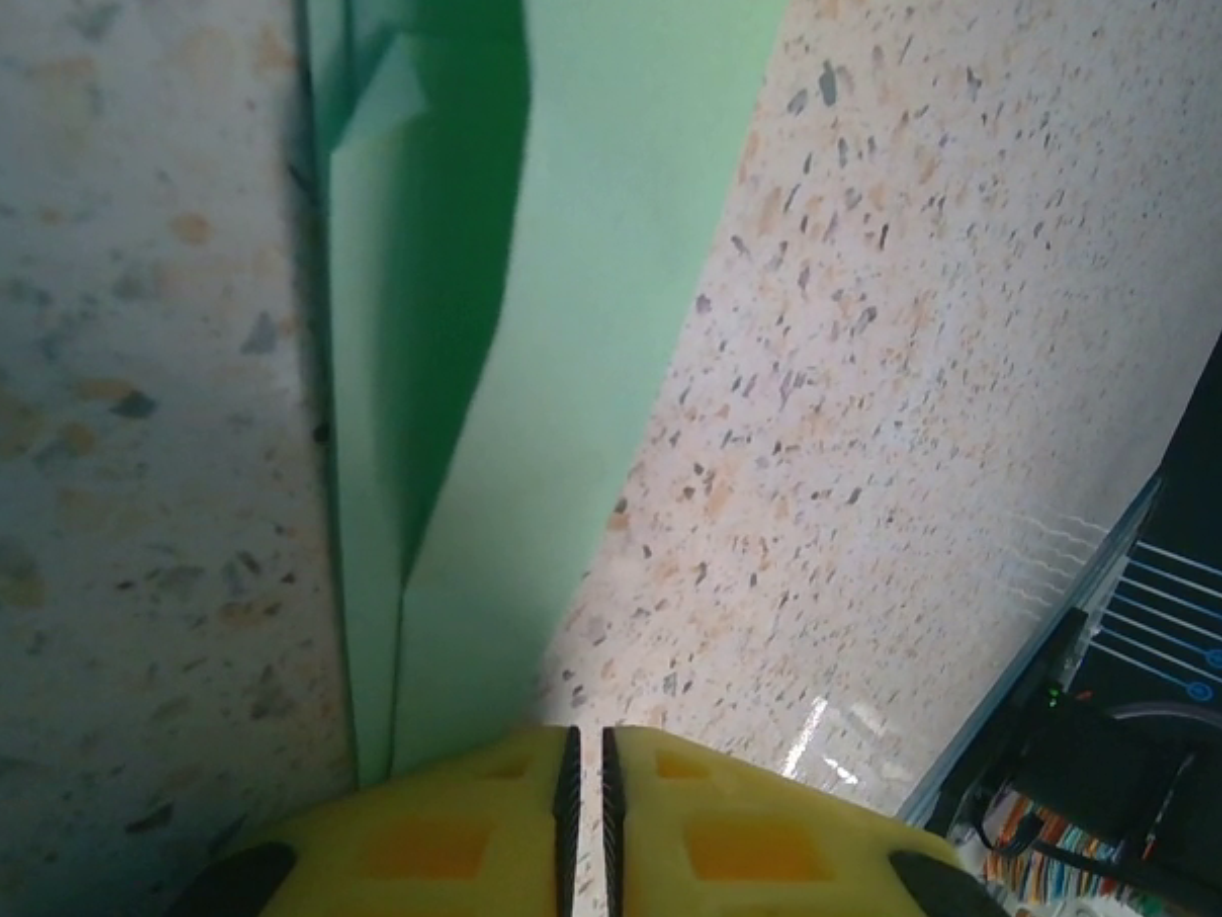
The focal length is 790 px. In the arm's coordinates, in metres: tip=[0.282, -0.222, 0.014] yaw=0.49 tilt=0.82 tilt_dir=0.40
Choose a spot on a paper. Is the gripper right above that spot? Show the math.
Paper: at (478, 395)
Going straight down, the gripper lands at: (555, 737)
Error right in the picture ≈ -0.008 m
Error up in the picture ≈ 0.049 m
Picture right, in the arm's axes = (cos(yaw), sin(yaw)) = (cos(0.49), sin(0.49)) = (0.882, 0.471)
Picture up, in the arm's axes = (-sin(yaw), cos(yaw)) = (-0.471, 0.882)
Move = error right · picture right + error up · picture up = -0.008 · (0.882, 0.471) + 0.049 · (-0.471, 0.882) = (-0.030, 0.039) m
Goal = tip + move = (0.282, -0.222) + (-0.030, 0.039) = (0.252, -0.183) m
Distance to move = √((-0.030)² + 0.039²) = 0.049 m
Lined up (within 0.02 m)? 0.049 ≥ 0.02, so no
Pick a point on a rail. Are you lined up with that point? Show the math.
Rail: at (1042, 679)
Going straight down, the gripper lands at: (555, 737)
Error right in the picture ≈ 0.366 m
Error up in the picture ≈ -0.251 m, after correcting for the viewing angle (in raw pixels, the point is above the landing spot)
Picture right, in the arm's axes = (cos(yaw), sin(yaw)) = (cos(0.49), sin(0.49)) = (0.882, 0.471)
Picture up, in the arm's axes = (-sin(yaw), cos(yaw)) = (-0.471, 0.882)
Move = error right · picture right + error up · picture up = 0.366 · (0.882, 0.471) + (-0.251) · (-0.471, 0.882) = (0.441, -0.049) m
Goal = tip + move = (0.282, -0.222) + (0.441, -0.049) = (0.723, -0.271) m
Distance to move = √(0.441² + (-0.049)²) = 0.444 m
Lined up (within 0.02 m)? 0.444 ≥ 0.02, so no
